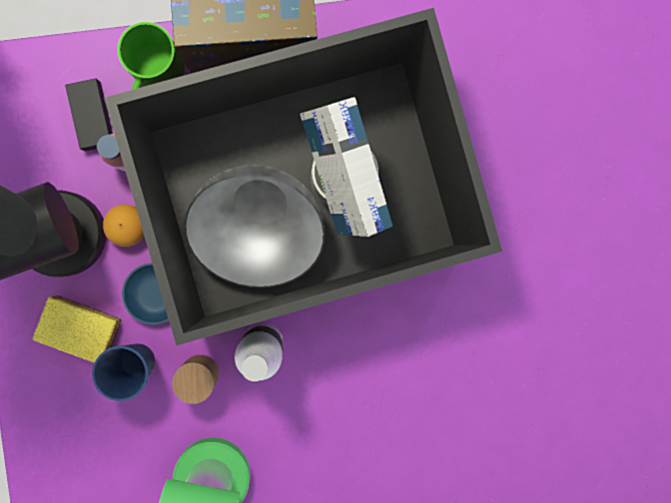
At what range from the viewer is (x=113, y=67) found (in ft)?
3.677

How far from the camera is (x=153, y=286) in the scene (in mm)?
1122

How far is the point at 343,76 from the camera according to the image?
3.663ft

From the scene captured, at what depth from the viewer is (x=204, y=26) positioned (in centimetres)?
91.9

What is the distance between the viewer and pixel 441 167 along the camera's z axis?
1.074 m

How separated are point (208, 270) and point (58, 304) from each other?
0.211 meters

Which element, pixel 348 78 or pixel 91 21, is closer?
pixel 348 78

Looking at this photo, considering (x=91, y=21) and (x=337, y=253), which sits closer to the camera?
(x=337, y=253)

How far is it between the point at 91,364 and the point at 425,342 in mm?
485

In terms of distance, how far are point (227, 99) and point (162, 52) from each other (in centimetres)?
15.1

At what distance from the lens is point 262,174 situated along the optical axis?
98.6 cm

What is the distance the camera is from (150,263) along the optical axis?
3.627 feet

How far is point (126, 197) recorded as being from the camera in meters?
1.123

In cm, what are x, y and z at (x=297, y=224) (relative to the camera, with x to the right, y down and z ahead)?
(-5.5, -3.9, 110.8)

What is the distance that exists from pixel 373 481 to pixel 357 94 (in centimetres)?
56.6

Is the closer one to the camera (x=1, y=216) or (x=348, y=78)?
(x=1, y=216)

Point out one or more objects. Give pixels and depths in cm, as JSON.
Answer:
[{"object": "sponge", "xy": [76, 328], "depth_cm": 108.5}, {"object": "block", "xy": [88, 112], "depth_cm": 109.1}, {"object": "mug", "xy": [149, 54], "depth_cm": 111.9}, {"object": "bowl", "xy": [144, 295], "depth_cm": 112.1}]

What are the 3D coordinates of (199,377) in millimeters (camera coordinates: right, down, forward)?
(-183, 170, 1050)
